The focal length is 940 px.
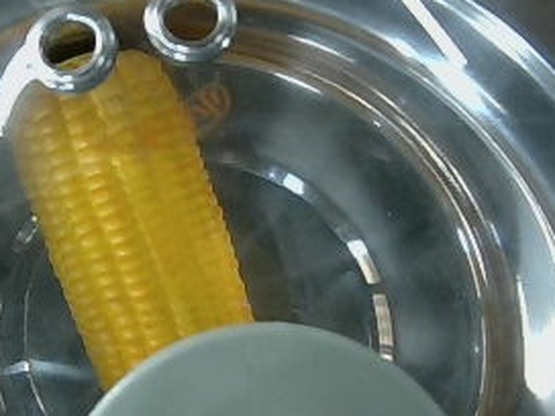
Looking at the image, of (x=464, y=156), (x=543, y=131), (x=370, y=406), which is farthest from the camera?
(x=464, y=156)

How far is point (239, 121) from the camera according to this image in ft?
0.925

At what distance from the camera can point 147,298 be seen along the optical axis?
25.0 centimetres

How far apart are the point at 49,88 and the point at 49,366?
0.297 feet

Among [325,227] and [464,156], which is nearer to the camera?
[464,156]

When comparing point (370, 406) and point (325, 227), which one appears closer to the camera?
point (370, 406)

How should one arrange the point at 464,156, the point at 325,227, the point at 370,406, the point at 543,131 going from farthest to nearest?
1. the point at 325,227
2. the point at 464,156
3. the point at 543,131
4. the point at 370,406

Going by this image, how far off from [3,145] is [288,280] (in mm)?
103

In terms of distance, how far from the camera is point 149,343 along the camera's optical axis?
25.0 centimetres

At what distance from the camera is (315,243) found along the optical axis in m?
0.299

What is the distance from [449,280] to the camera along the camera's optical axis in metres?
0.279

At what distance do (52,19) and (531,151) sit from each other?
12.2 cm

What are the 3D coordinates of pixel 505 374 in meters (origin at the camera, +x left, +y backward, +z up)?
(-0.063, -0.271, -0.047)

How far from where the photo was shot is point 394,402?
16.2 centimetres

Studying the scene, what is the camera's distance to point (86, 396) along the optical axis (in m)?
0.283

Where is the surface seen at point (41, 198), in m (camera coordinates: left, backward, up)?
(0.064, -0.254, 0.003)

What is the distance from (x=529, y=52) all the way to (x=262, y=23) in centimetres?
6.6

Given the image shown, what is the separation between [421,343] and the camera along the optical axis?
286 millimetres

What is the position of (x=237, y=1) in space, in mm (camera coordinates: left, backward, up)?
(10, -235, 52)

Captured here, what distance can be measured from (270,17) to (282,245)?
88mm

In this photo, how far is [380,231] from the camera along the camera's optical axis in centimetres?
28.7

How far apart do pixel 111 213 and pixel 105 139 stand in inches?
0.77

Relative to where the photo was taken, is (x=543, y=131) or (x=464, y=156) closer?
(x=543, y=131)
